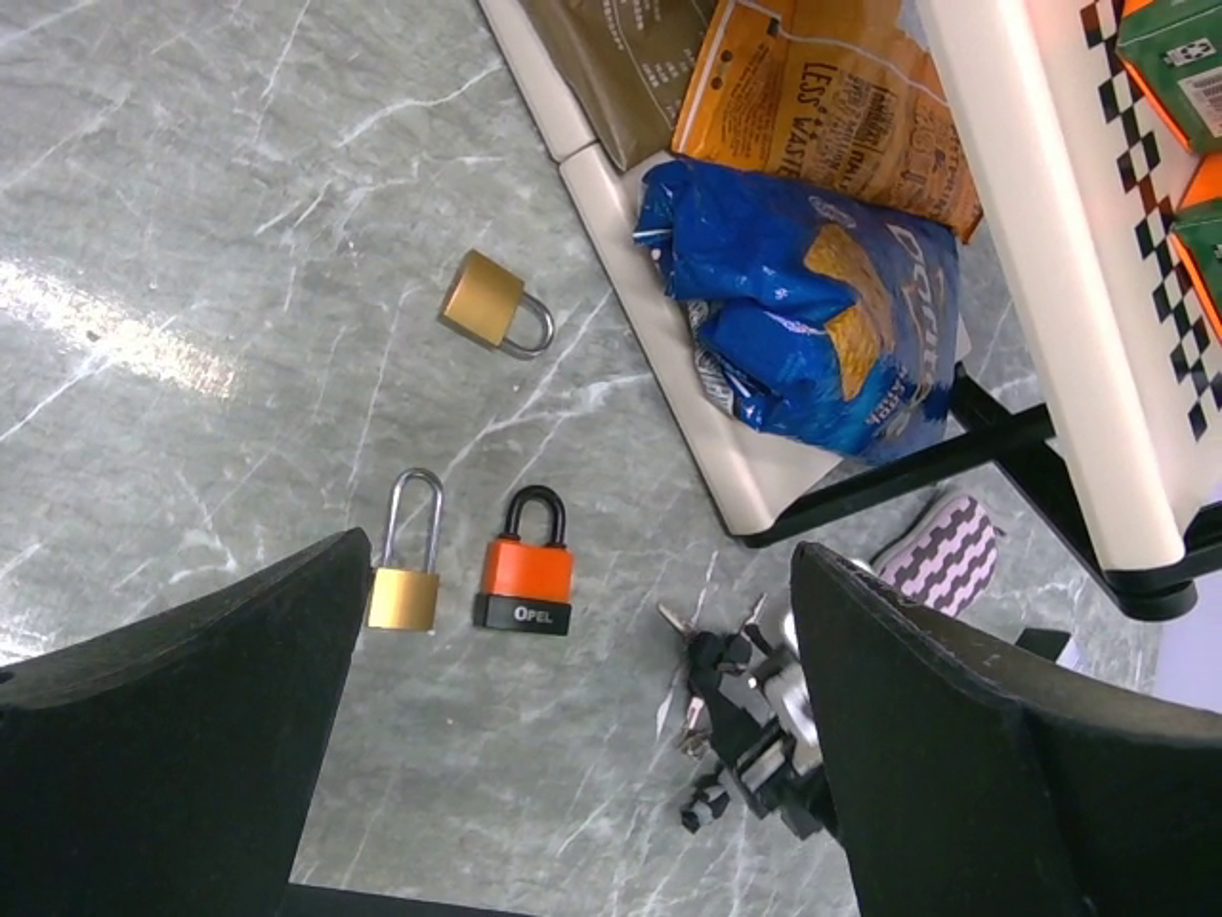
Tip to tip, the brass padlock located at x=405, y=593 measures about 7 cm.
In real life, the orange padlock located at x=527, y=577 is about 7 cm long.
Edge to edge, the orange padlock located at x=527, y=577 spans 4 cm.
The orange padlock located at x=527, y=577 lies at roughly 36 cm from the camera.
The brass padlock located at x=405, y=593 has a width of 2 cm.
